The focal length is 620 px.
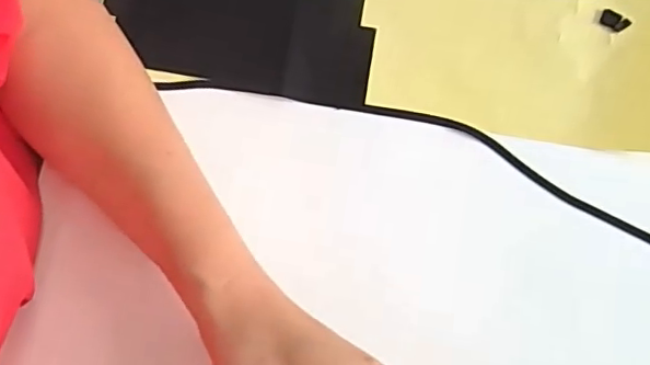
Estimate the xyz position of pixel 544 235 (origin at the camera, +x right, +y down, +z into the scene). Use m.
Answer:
(0.129, 0.031, 0.376)

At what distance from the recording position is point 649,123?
0.37 m

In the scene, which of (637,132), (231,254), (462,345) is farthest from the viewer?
(462,345)

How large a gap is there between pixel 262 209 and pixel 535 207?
0.17 m

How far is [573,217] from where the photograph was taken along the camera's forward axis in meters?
0.36

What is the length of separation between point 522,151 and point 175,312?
8.53 inches

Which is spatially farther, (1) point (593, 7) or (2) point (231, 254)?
(1) point (593, 7)

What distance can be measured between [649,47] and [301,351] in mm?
285

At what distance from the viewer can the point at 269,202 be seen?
410 mm

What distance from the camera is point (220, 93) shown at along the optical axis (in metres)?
0.37

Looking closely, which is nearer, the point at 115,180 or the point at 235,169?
the point at 115,180

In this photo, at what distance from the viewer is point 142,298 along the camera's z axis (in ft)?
1.12

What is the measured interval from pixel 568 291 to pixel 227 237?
0.702ft

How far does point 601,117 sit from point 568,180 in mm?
46

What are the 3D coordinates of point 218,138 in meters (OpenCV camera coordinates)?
(-0.068, -0.028, 0.387)

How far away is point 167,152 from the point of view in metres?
0.29

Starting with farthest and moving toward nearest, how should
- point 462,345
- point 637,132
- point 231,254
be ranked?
point 462,345
point 637,132
point 231,254

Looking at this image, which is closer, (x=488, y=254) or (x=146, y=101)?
(x=146, y=101)

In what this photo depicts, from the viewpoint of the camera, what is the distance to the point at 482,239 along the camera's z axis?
392 mm

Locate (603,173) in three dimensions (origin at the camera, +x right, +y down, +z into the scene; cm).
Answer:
(15.7, -0.5, 36.1)

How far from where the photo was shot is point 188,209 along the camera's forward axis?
281mm

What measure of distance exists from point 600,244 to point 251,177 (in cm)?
21.2

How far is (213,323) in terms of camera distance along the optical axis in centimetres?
26.5
